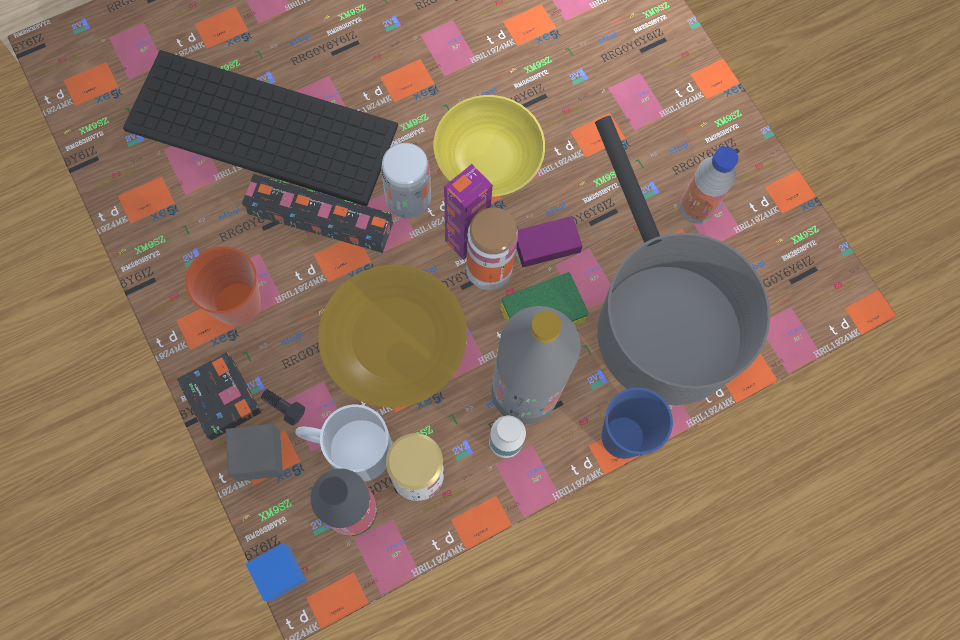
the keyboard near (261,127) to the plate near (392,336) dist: 0.35 m
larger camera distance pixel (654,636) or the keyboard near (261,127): pixel (654,636)
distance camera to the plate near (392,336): 1.32 m
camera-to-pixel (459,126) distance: 1.40 m
